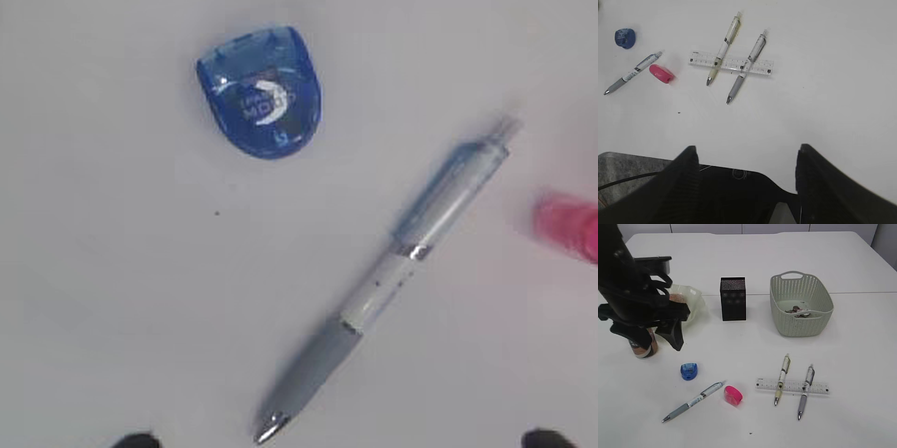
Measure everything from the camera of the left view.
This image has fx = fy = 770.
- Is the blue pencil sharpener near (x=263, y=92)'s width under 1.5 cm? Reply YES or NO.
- NO
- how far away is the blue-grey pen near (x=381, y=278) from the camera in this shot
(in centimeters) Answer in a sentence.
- The distance between the lens and the blue-grey pen near (x=381, y=278) is 28 cm.
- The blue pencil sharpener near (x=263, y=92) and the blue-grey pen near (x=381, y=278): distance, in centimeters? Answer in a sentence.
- A string stretched from the blue pencil sharpener near (x=263, y=92) to the blue-grey pen near (x=381, y=278) would measure 8 cm.
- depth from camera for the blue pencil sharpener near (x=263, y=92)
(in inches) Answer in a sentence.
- From where the picture was taken, the blue pencil sharpener near (x=263, y=92) is about 10 in away.
